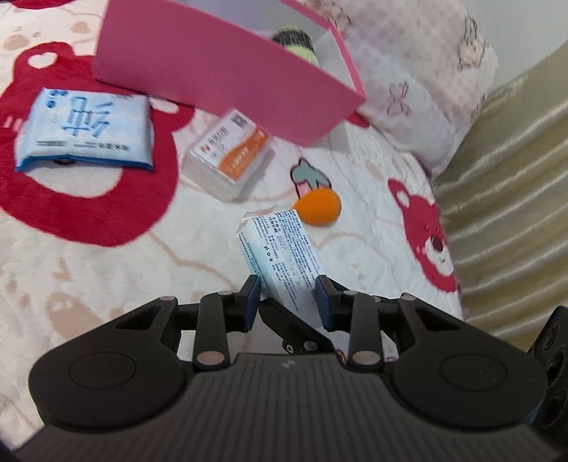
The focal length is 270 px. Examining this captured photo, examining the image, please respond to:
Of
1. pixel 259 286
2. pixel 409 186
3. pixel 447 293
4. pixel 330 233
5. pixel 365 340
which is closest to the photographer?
pixel 365 340

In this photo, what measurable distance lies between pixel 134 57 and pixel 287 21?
265 millimetres

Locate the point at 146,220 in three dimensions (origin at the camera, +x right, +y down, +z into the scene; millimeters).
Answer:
(-109, 1, 186)

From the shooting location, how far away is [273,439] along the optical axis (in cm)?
3.7

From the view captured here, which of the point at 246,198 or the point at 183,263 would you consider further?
the point at 246,198

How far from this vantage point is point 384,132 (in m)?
0.506

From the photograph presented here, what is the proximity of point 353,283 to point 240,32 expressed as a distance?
276 millimetres

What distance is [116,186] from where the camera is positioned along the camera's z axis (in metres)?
0.180

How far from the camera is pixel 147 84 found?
21.5 cm

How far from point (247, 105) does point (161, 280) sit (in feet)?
0.643

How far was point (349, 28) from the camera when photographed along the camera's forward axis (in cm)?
37.0

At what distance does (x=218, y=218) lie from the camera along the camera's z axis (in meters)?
0.227

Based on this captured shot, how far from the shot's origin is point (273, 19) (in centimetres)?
32.9

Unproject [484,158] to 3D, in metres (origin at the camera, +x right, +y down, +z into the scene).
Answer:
(0.680, -0.209, 0.706)

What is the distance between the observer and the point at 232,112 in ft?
0.826

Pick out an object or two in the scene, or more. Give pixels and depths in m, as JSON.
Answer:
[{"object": "open pink box", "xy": [220, 70], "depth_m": 0.217}, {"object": "orange label", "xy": [230, 155], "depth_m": 0.227}, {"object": "orange egg-shaped sponge", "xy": [318, 210], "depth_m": 0.274}, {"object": "blue tissue pack", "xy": [86, 131], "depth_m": 0.159}]

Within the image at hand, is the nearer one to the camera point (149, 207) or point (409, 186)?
point (149, 207)

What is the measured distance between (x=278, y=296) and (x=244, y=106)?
20.7 centimetres
